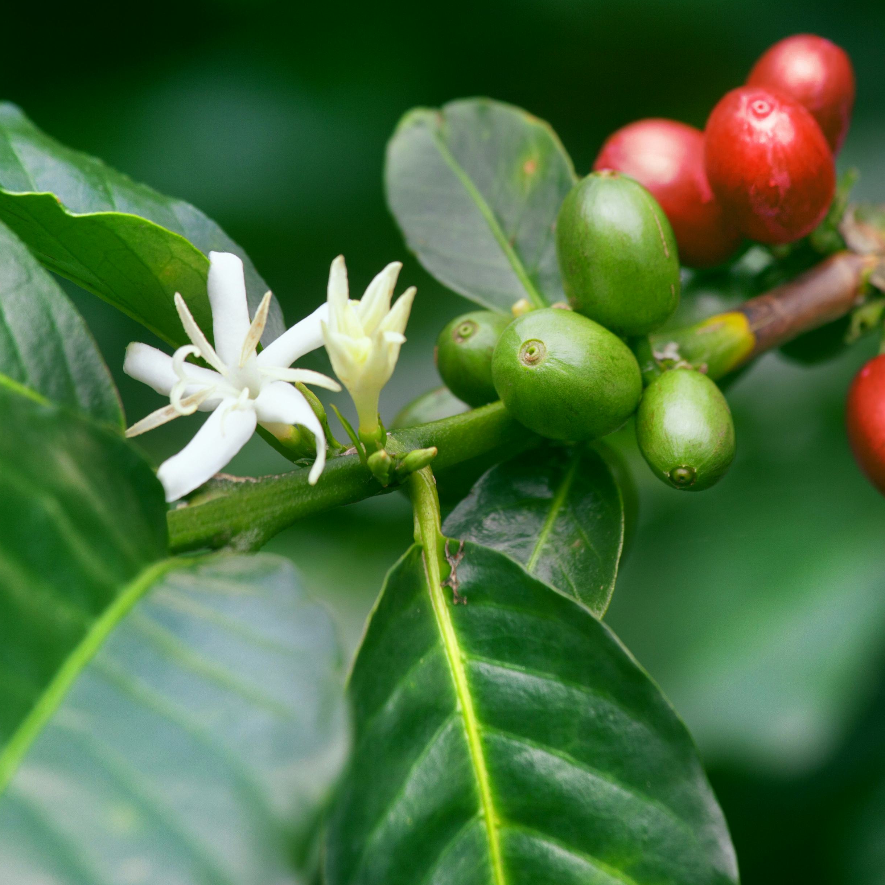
Say how far the green coffee cherry at (618, 255) is from the berry stem at (873, 238).
Answer:
3.2cm
dist the point at (382, 666) to the point at (95, 502)?
Answer:
2.5cm
Find the distance between the green coffee cherry at (618, 255) and the camera.
Answer:
15.4cm
Please tell me the depth of the berry stem at (873, 238) as seen from the camera.
Answer:
17.4cm
How far into the scene is the point at (95, 502), counting from the camera?
Answer:
13.6cm
I'd like the distance from the camera to the point at (382, 666).
Answer:
14.6cm
